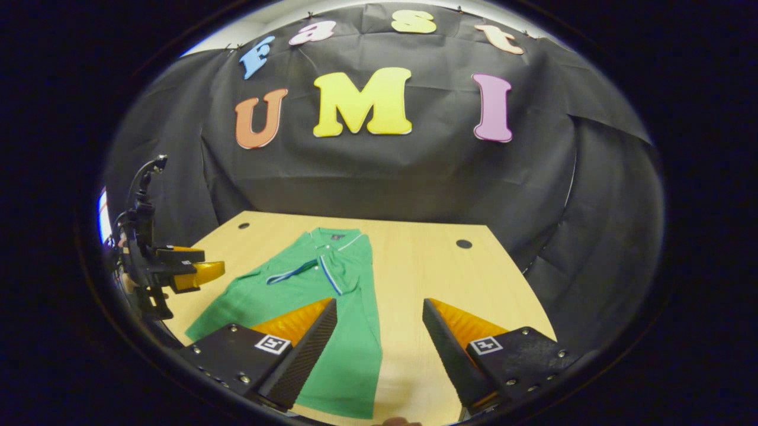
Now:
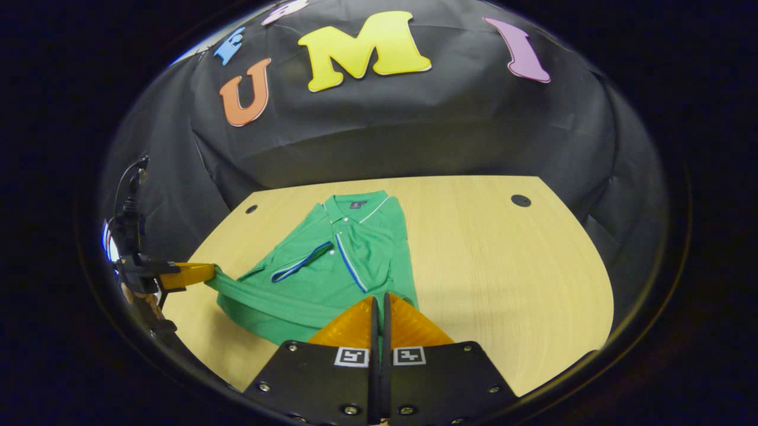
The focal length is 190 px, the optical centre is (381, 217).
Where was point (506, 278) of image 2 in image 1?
[440, 294]
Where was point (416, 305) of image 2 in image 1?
[375, 306]
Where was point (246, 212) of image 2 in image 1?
[239, 227]
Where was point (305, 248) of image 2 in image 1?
[295, 263]
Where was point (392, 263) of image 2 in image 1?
[361, 278]
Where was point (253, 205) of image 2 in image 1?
[245, 222]
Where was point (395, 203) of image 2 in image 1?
[366, 239]
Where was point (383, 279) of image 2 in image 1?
[353, 287]
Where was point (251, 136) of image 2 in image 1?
[255, 160]
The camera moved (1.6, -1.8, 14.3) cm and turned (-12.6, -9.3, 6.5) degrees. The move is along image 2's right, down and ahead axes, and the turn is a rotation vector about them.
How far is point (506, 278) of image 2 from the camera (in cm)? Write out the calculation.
Match in image 1: (440, 294)
Lens distortion: too large to triangulate
Depth ≈ 23.1 cm
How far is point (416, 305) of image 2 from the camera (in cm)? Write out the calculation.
Match in image 1: (375, 306)
Lens distortion: too large to triangulate
Depth ≈ 23.4 cm
